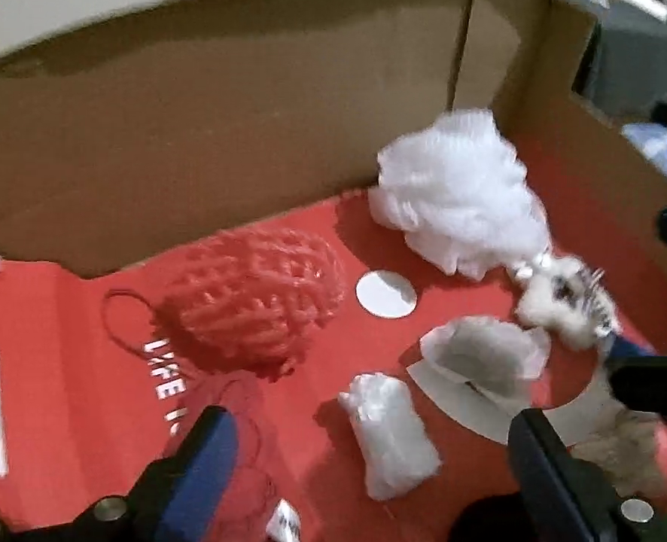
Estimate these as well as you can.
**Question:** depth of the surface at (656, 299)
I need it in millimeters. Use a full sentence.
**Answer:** From where the picture was taken, the surface at (656, 299) is about 230 millimeters away.

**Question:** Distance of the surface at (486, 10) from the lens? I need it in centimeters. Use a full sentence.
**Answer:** The surface at (486, 10) has a depth from the camera of 22.5 centimeters.

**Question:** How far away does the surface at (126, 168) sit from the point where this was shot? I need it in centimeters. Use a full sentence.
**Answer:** The z-distance from the camera to the surface at (126, 168) is 20.7 centimeters.

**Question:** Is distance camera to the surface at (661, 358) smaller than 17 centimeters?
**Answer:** yes

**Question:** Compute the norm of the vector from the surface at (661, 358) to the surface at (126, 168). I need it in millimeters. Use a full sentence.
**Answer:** Between the surface at (661, 358) and the surface at (126, 168), the distance is 229 millimeters.

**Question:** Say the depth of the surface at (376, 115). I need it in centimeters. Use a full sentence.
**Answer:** The surface at (376, 115) appears at a camera distance of 25.4 centimeters.

